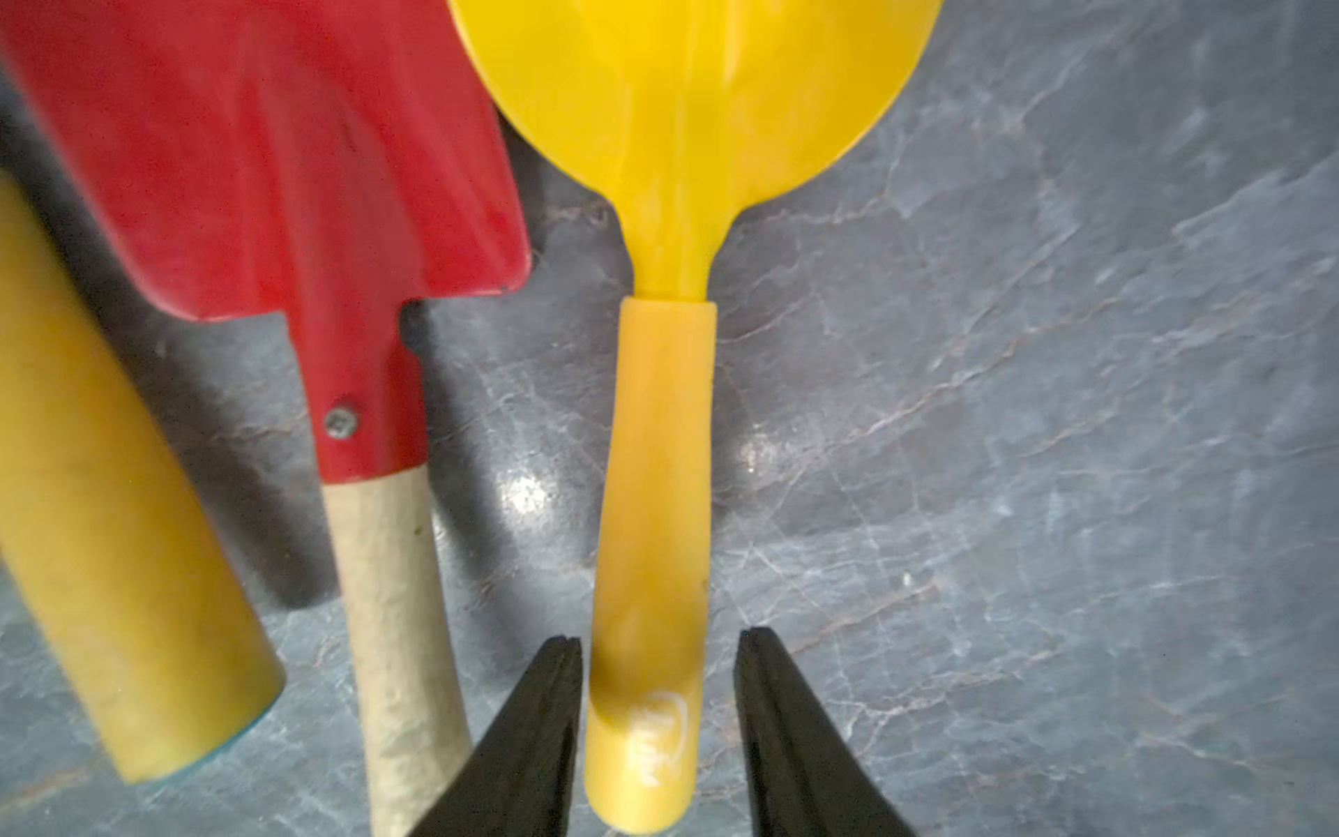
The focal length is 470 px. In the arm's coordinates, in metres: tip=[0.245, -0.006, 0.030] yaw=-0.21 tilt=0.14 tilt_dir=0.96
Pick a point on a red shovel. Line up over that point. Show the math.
Red shovel: at (281, 149)
Going straight down, the gripper lands at: (662, 672)
Error right in the picture ≈ -0.065 m
Error up in the picture ≈ 0.092 m
Picture right, in the arm's axes = (cos(yaw), sin(yaw)) = (cos(-0.21), sin(-0.21)) = (0.978, -0.208)
Picture up, in the arm's axes = (-sin(yaw), cos(yaw)) = (0.208, 0.978)
Move = error right × picture right + error up × picture up = -0.065 × (0.978, -0.208) + 0.092 × (0.208, 0.978) = (-0.044, 0.103) m
Target = tip + move = (0.245, -0.006) + (-0.044, 0.103) = (0.201, 0.097) m
Distance to move = √((-0.044)² + 0.103²) = 0.112 m
Lined up already (within 0.02 m)? 0.112 ≥ 0.02, so no
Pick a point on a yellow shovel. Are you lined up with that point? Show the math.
Yellow shovel: at (690, 102)
Going straight down, the gripper lands at: (662, 672)
Error right in the picture ≈ 0.005 m
Error up in the picture ≈ 0.097 m
Picture right, in the arm's axes = (cos(yaw), sin(yaw)) = (cos(-0.21), sin(-0.21)) = (0.978, -0.208)
Picture up, in the arm's axes = (-sin(yaw), cos(yaw)) = (0.208, 0.978)
Move = error right × picture right + error up × picture up = 0.005 × (0.978, -0.208) + 0.097 × (0.208, 0.978) = (0.025, 0.094) m
Target = tip + move = (0.245, -0.006) + (0.025, 0.094) = (0.270, 0.088) m
Distance to move = √(0.025² + 0.094²) = 0.097 m
Lined up (within 0.02 m)? 0.097 ≥ 0.02, so no
